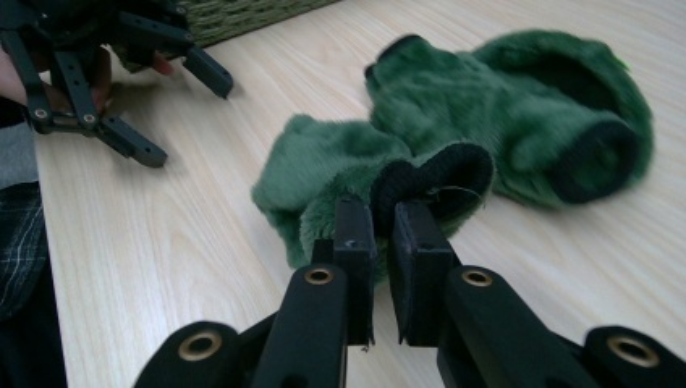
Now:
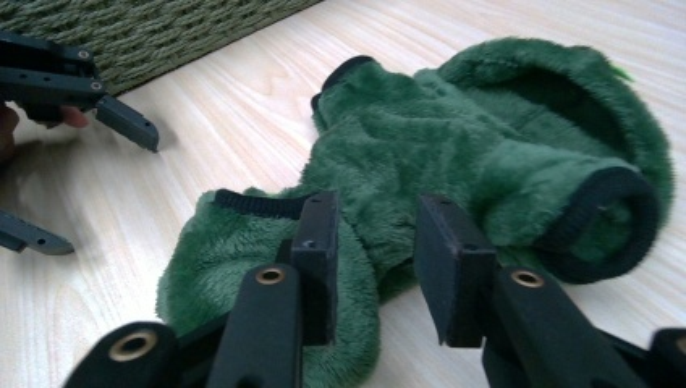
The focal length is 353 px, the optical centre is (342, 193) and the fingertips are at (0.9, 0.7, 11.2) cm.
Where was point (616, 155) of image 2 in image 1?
[614, 114]
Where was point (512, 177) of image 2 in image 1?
[537, 118]
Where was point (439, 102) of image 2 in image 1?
[475, 74]
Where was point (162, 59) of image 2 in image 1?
[232, 24]
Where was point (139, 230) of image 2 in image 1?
[217, 156]
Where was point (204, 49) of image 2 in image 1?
[267, 20]
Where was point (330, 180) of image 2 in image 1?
[391, 119]
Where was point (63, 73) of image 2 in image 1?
[165, 23]
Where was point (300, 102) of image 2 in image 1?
[350, 71]
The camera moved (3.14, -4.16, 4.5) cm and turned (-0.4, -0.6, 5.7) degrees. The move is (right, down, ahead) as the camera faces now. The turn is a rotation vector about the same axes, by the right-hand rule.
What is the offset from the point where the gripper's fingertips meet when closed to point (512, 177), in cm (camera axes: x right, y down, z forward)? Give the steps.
In image 1: (537, 118)
Lens distortion: small
Corrected for the turn = (537, 118) rotated by (0.4, 0.6, -5.7) degrees = (534, 96)
Parallax in y = 96 - 177 = -81 px
Pixels from centre = 96 - 193 = -97 px
Depth = (focal length * move down - pixels from centre * move ahead) / parallax = (353 * (-4.16) - (-97) * 4.5) / (-81) = (-1468.48 - (-436.5)) / (-81) = -1031.98 / (-81) = 12.7 cm
Right of the camera = (x - centre x) * depth / focal length = (512 - 342) * 12.7 / 353 = 6.1 cm
Down from the camera = (y - centre y) * depth / focal length = (177 - 193) * 12.7 / 353 = -0.6 cm
Offset = (right, down, depth) - fingertips = (6.1, -0.6, 12.7) - (0.9, 0.7, 11.2) = (5.2, -1.3, 1.5) cm
Would the fingertips close on that exact spot? no
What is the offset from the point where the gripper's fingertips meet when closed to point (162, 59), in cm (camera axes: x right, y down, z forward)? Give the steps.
In image 1: (232, 24)
Lens distortion: small
Corrected for the turn = (232, 24) rotated by (0.4, 0.6, -5.7) degrees = (219, 33)
Parallax in x = 219 - 162 = 57 px
Pixels from centre = 219 - 342 = -123 px
Depth = (focal length * move right - pixels from centre * move ahead) / parallax = (353 * 3.14 - (-123) * 4.5) / 57 = (1108.42 - (-553.5)) / 57 = 1661.92 / 57 = 29.2 cm
Right of the camera: about -15.1 cm
Down from the camera: about -11.2 cm
Offset = (right, down, depth) - fingertips = (-15.1, -11.2, 29.2) - (0.9, 0.7, 11.2) = (-16.0, -11.9, 18.0) cm
Would the fingertips close on that exact spot? no
